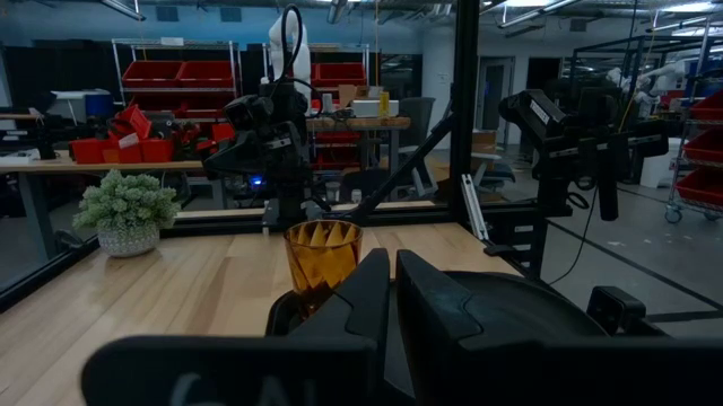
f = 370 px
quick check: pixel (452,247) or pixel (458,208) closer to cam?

Pixel (452,247)

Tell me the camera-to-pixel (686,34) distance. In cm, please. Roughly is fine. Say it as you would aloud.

Four hundred thirteen centimetres

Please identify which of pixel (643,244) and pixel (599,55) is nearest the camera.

Pixel (643,244)

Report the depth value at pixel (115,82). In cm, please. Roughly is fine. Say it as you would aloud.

Three hundred sixty-six centimetres

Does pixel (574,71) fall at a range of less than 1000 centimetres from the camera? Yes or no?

Yes

